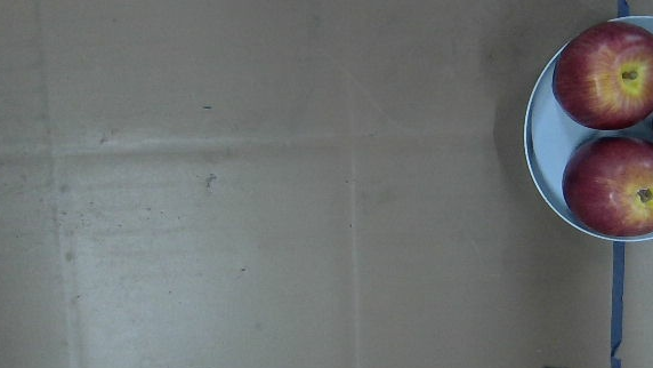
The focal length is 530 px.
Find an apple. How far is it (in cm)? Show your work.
Pixel: (613, 71)
Endpoints: (580, 33), (644, 118)
Size in the image = sqrt((644 - 580)^2 + (118 - 33)^2) = 106 px
Real size: about 7.5 cm
Depth = focal length * real size / size in the image = 530 * 7.5 / 106 = 37.5 cm
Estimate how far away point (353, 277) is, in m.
0.451
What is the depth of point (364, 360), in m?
0.459
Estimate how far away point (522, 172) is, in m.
0.443
